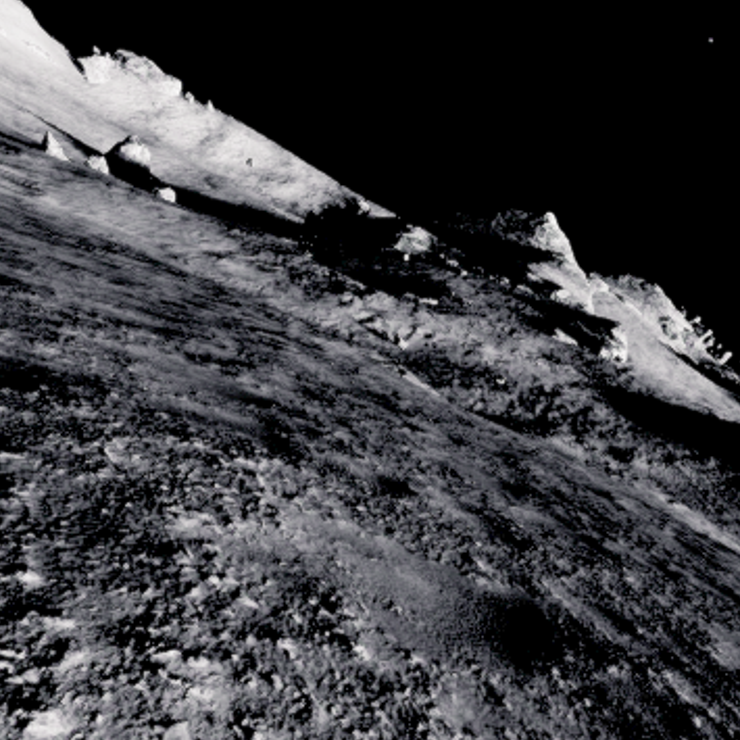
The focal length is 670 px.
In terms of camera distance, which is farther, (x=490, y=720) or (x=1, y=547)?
(x=490, y=720)

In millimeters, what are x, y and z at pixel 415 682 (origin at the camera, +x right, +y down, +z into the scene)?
(154, 1049, 2131)

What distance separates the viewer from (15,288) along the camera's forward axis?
6.97m

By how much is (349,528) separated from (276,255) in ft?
111

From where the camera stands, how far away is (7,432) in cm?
253

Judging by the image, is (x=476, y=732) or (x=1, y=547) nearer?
(x=1, y=547)

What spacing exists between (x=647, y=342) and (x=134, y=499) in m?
73.7

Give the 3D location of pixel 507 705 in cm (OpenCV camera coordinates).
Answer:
(50, 122, 234)

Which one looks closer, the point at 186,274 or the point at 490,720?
the point at 490,720

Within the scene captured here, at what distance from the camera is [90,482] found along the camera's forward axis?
243 centimetres

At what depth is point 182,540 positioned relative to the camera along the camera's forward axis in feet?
7.60

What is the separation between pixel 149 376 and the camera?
5693 mm

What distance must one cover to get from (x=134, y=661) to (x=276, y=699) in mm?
389

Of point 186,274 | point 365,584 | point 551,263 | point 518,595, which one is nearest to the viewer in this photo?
point 365,584

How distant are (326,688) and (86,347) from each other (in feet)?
15.5

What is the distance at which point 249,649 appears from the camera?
1.78 metres

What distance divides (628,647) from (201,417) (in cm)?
323

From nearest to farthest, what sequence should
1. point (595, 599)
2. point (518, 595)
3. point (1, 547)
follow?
point (1, 547), point (518, 595), point (595, 599)

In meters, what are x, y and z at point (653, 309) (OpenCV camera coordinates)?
(33.13, -6.24, 87.66)

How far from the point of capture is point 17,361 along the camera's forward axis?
13.5ft

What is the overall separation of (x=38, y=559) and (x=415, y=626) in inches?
62.5

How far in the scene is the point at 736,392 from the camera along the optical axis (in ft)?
251

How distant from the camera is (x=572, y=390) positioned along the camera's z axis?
1412 inches
